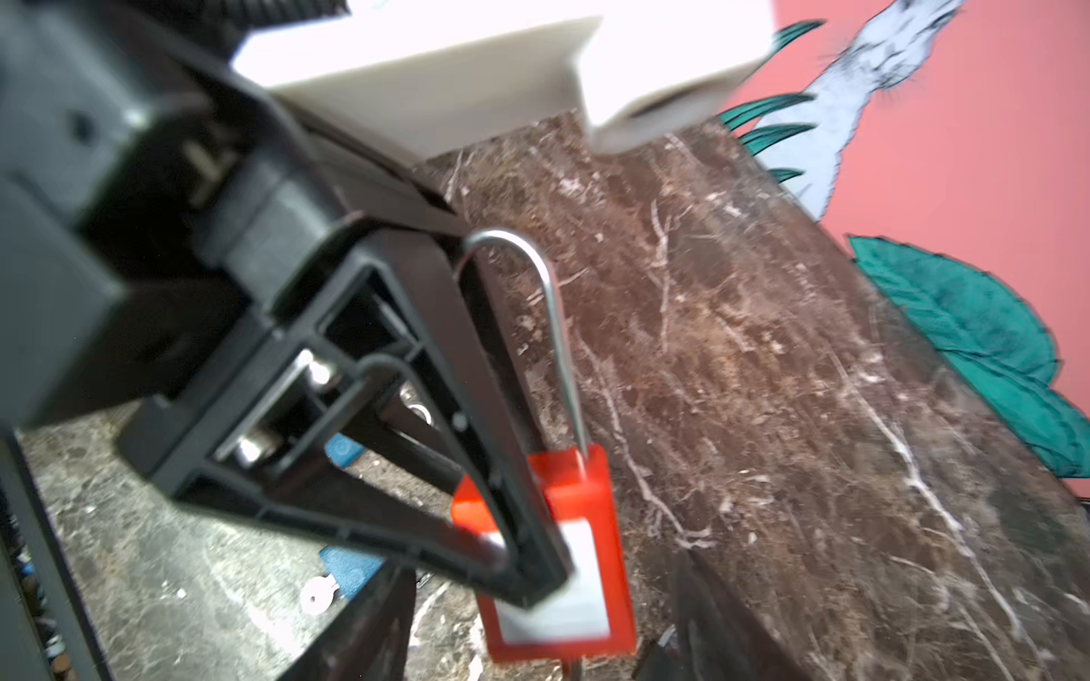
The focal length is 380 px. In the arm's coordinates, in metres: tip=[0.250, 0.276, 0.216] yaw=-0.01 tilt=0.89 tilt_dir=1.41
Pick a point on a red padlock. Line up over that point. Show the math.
Red padlock: pixel (581, 622)
Where the gripper would land: (536, 571)
Gap right in the picture ≈ 0.010 m
Gap up in the picture ≈ -0.011 m
Picture right, in the arm's axes = (cos(yaw), sin(yaw)) = (cos(-0.01), sin(-0.01)) = (1.000, -0.010)
Picture up, in the arm's axes = (-sin(yaw), cos(yaw)) = (0.010, 1.000)
Move = gap right × picture right + gap up × picture up = 0.010 × (1.000, -0.010) + (-0.011) × (0.010, 1.000) = (0.010, -0.011) m
New position = tip + move = (0.250, 0.276) + (0.010, -0.011) = (0.260, 0.265) m
Distance to move = √(0.010² + (-0.011)²) = 0.015 m
Lined up to begin with (within 0.02 m)? 0.015 < 0.02, so yes
